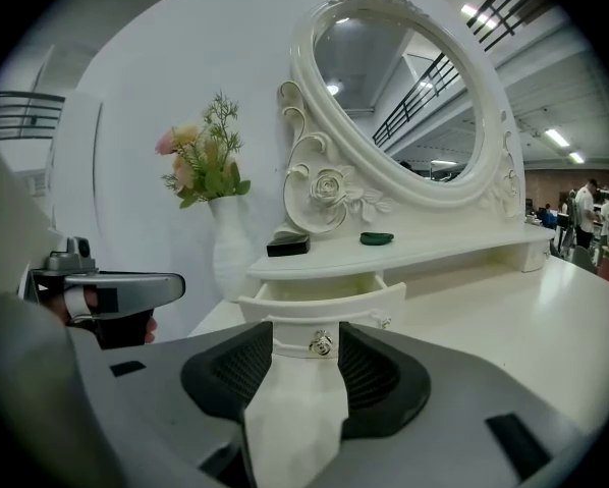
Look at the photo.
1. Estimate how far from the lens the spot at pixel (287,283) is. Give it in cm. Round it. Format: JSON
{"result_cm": 19}
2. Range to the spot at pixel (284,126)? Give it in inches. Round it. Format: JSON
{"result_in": 11}
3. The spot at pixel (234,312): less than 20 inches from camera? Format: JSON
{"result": true}
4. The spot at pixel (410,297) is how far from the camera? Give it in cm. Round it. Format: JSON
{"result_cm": 22}
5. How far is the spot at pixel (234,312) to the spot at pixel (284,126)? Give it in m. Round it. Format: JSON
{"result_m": 0.39}
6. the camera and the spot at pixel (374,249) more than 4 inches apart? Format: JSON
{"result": true}
